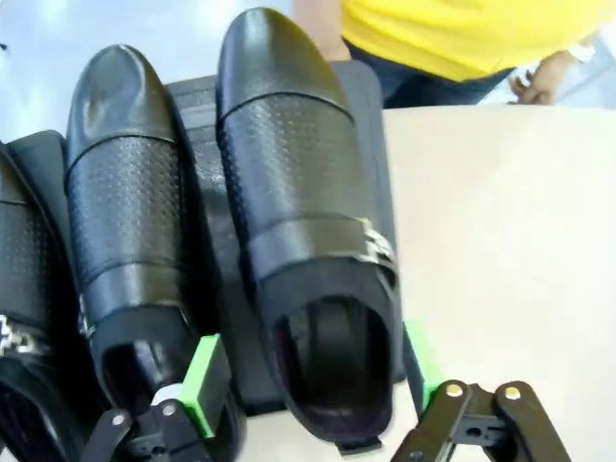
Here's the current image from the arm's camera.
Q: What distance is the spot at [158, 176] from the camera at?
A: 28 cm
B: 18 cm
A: B: 18 cm
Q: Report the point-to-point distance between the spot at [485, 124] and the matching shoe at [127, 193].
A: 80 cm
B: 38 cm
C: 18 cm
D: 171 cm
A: B: 38 cm
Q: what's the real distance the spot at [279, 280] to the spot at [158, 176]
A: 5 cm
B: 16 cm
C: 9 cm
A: C: 9 cm
